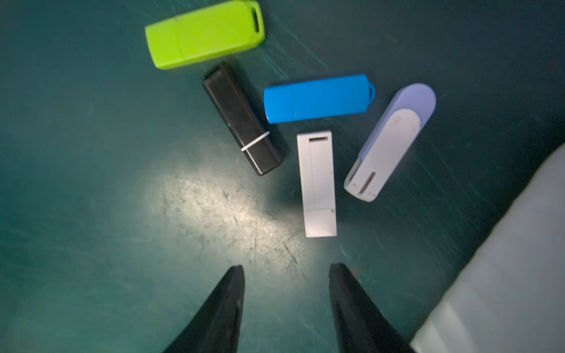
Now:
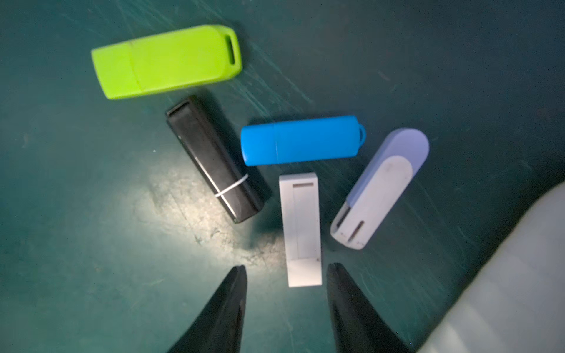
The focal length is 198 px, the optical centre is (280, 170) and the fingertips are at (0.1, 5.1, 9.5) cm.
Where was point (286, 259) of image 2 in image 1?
[304, 211]
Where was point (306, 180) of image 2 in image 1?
[321, 134]
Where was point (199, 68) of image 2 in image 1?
[229, 37]
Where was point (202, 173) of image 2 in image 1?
[231, 129]
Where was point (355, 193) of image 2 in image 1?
[367, 147]
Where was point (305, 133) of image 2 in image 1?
[319, 91]
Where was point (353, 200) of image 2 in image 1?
[365, 153]
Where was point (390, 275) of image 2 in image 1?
[402, 232]
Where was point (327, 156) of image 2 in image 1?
[340, 112]
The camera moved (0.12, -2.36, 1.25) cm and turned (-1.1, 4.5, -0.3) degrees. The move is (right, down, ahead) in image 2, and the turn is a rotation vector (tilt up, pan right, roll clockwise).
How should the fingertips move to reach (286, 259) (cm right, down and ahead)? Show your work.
Match in image 1: (304, 211)
Lens distortion: small
Without the rotation = (304, 211) rotated by (1.1, -4.5, 0.3) degrees = (288, 207)
Disparity in y = 207 − 259 = -52 px
Pixels from centre = 207 − 170 = 37 px
Depth = (focal length × move down − pixels from centre × move ahead) ÷ disparity = (198 × (-2.36) − 37 × 1.25) ÷ (-52) = (-467.28 − 46.25) ÷ (-52) = -513.53 ÷ (-52) = 9.9 cm
Right of the camera ≈ 0.3 cm
Down from the camera ≈ 4.2 cm
From the fingertips = (right, down, depth) − fingertips = (0.3, 4.2, 9.9) − (0.1, 5.1, 9.5) = (0.2, -0.9, 0.4) cm
Would the fingertips close on that exact spot? maybe
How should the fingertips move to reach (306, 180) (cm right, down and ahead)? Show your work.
Match in image 1: (321, 134)
Lens distortion: small, but non-square pixels can throw off triangulation
Estimated depth ≈ 9.1 cm
Right of the camera = (x − centre x) × depth ÷ focal length = (306 − 280) × 9.1 ÷ 198 = 1.2 cm
Down from the camera = (y − centre y) × depth ÷ focal length = (180 − 170) × 9.1 ÷ 198 = 0.5 cm
From the fingertips = (right, down, depth) − fingertips = (1.2, 0.5, 9.1) − (0.1, 5.1, 9.5) = (1.1, -4.6, -0.4) cm
Would the fingertips close on that exact spot? no
